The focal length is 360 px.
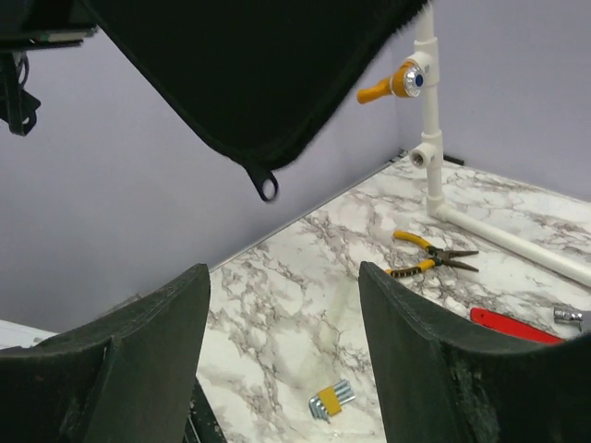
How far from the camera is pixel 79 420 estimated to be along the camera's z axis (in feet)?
0.20

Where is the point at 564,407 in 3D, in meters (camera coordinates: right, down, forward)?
(0.028, 0.019, 0.037)

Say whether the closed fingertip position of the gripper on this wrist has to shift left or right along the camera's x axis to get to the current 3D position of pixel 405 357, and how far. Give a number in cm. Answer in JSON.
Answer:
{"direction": "right", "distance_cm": 3.0}

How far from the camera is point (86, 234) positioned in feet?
2.10

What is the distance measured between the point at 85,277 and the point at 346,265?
485 millimetres

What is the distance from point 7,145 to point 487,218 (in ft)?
2.64

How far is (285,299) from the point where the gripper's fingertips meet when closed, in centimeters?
49.9

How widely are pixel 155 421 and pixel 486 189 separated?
792 millimetres

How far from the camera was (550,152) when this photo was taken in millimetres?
666

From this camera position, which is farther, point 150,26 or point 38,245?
point 38,245

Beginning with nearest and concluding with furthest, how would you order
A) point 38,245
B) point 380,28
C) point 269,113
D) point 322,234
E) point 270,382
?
point 380,28 < point 269,113 < point 270,382 < point 38,245 < point 322,234

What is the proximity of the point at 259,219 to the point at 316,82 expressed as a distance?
0.74 metres

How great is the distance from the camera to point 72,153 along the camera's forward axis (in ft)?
1.90

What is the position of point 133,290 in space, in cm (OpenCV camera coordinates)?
(-33.3, 13.5, 72.9)

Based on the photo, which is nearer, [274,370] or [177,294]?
[177,294]

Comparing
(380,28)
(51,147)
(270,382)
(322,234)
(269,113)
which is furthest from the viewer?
(322,234)

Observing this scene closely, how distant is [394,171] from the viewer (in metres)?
0.89

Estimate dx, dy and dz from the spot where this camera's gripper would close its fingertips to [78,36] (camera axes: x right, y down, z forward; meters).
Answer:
(-0.108, -0.116, 0.036)

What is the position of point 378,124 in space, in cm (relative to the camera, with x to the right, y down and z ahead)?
(20.3, -25.2, 91.8)

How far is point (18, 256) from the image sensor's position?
0.59 meters

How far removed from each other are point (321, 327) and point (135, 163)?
0.43m

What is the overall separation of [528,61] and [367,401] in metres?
0.62

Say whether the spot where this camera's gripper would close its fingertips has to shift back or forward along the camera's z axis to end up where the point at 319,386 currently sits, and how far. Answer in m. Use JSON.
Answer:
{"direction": "forward", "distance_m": 0.344}

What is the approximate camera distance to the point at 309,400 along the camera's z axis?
1.576 ft

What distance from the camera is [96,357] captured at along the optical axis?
63 millimetres

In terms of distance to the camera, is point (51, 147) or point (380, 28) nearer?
point (380, 28)

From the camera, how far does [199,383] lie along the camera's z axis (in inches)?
21.29
